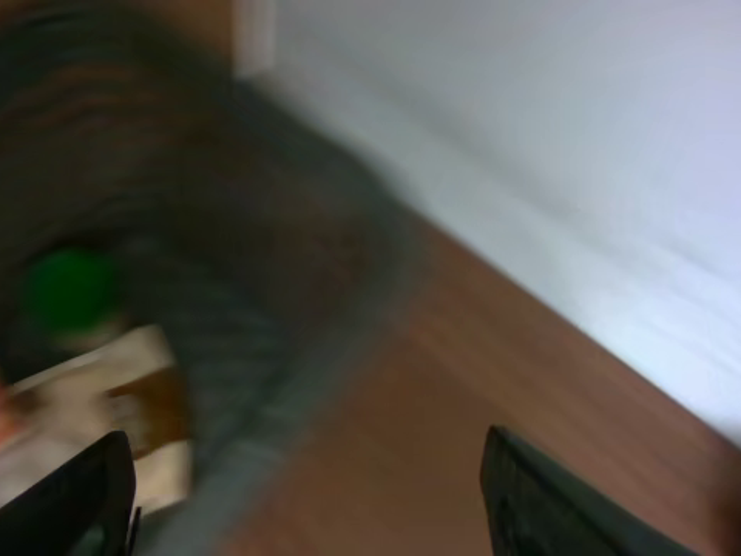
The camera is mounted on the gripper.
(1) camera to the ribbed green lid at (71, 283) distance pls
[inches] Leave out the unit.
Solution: 16
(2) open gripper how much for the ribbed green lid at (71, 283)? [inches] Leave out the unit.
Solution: 3
